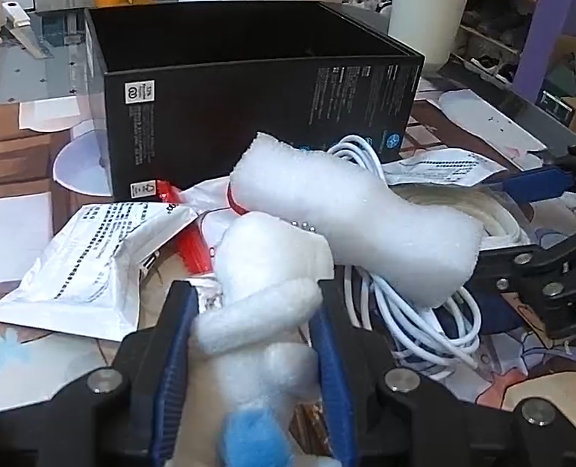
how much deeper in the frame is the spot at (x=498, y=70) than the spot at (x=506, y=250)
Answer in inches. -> approx. 54.8 inches
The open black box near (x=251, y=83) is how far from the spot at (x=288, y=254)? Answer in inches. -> approx. 4.0 inches
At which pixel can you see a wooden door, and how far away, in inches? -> I don't see the wooden door anywhere in the frame.
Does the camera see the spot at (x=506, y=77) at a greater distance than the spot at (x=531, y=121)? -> yes
